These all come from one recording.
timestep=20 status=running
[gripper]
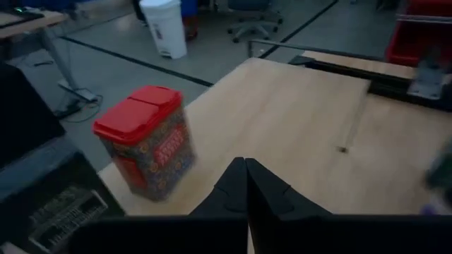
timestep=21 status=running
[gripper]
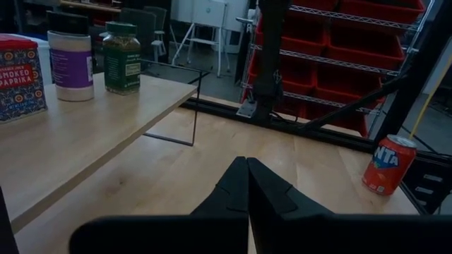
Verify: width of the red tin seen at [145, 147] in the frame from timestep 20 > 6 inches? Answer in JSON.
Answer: {"result": false}
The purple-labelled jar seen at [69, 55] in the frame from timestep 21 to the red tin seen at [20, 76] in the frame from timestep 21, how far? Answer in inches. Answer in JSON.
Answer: {"result_in": 2.6}
